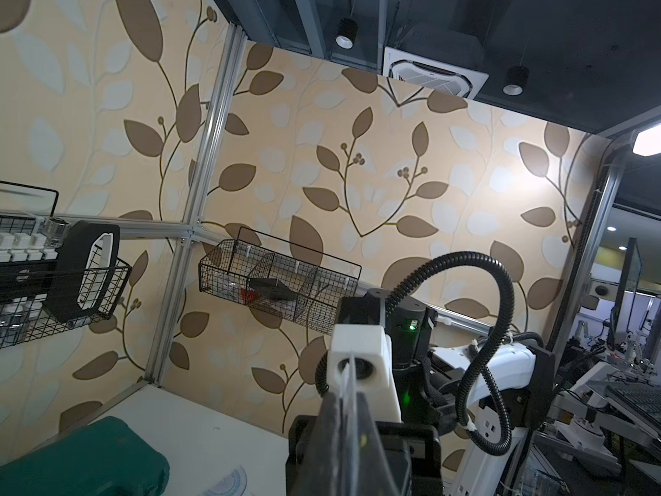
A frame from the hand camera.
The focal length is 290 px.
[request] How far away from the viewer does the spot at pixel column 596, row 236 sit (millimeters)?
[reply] 669
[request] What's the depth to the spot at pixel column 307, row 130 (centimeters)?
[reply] 79.3
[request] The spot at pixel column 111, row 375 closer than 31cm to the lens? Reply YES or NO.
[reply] NO.
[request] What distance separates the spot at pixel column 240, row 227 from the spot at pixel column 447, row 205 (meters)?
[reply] 0.577
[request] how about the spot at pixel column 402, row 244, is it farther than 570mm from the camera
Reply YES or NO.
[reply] YES.
